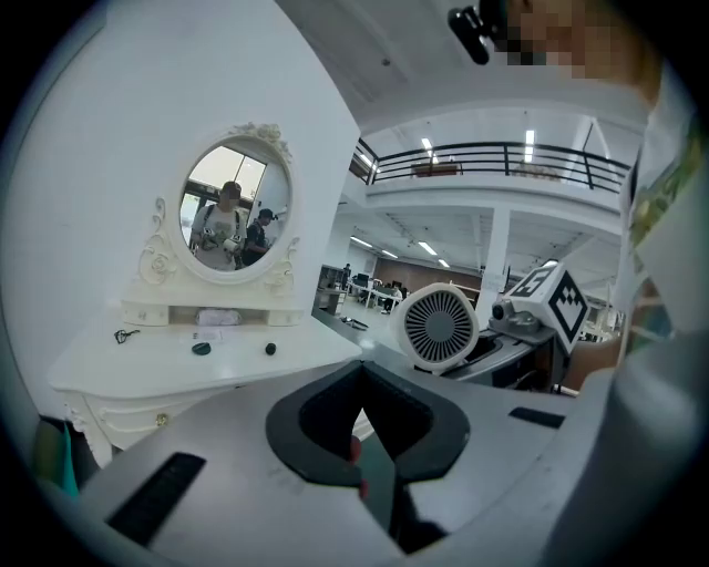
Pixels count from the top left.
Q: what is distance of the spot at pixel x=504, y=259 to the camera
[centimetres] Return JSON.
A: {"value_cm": 169.4}
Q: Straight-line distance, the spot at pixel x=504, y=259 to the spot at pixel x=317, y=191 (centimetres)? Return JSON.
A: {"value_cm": 225.2}
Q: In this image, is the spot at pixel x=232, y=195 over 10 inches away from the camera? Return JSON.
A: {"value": true}
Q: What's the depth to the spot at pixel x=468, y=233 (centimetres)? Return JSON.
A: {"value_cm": 344.1}
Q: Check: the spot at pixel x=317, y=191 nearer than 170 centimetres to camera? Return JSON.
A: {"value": true}
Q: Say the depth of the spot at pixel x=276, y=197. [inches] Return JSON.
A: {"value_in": 27.5}
